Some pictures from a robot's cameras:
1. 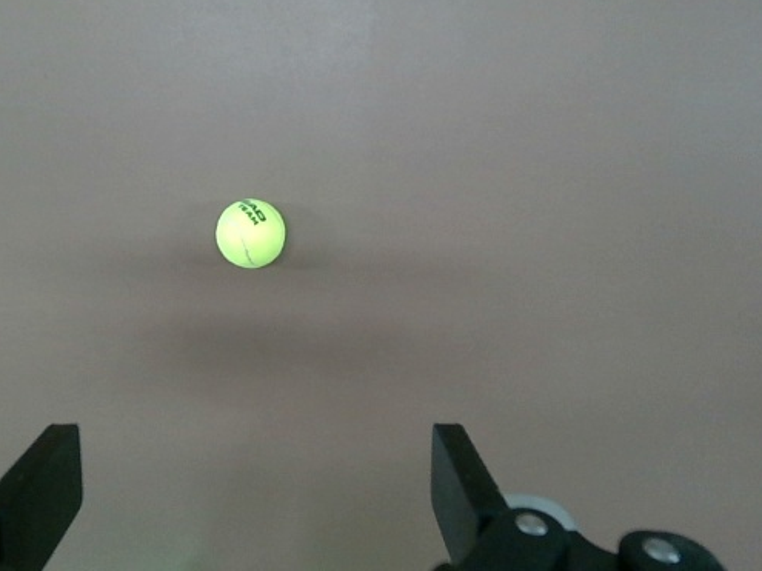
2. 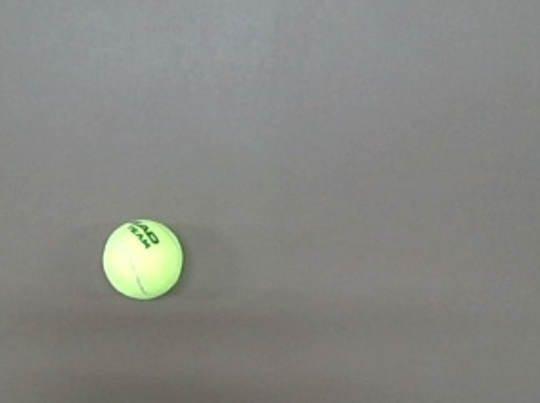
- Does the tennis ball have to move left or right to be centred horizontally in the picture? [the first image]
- right
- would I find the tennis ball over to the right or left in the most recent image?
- left
